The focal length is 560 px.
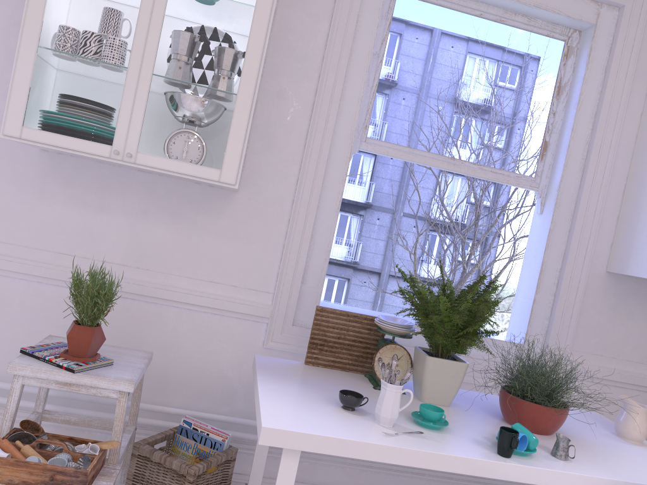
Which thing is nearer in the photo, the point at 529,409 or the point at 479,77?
the point at 529,409

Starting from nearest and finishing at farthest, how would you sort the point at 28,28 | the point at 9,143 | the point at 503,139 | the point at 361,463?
the point at 28,28 → the point at 9,143 → the point at 361,463 → the point at 503,139

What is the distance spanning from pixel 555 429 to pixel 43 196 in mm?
2161

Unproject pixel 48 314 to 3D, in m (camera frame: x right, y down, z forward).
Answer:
(-1.15, 0.30, 2.35)

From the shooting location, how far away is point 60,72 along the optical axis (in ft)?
6.32

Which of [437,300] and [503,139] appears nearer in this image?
[437,300]

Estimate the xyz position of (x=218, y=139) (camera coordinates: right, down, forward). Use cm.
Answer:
(-38, -37, 202)

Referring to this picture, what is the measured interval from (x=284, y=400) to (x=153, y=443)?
664 mm

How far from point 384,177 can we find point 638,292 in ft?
11.3

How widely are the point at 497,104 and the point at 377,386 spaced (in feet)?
4.99

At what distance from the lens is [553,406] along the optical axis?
1.97 metres

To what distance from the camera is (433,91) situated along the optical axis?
8.79ft

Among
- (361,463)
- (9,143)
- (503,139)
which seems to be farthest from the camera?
(503,139)

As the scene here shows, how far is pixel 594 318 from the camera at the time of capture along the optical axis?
107 inches

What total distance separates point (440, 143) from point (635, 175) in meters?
0.93

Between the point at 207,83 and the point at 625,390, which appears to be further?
the point at 625,390

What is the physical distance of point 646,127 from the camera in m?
2.64

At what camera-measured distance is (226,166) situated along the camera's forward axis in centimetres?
203

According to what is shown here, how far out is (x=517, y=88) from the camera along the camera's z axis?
274cm

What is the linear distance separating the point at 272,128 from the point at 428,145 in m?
0.77

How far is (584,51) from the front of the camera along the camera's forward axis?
8.88 ft

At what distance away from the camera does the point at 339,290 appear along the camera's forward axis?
5.94 meters

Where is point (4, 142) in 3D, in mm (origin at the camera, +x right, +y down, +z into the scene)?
(-1297, -407, 2279)
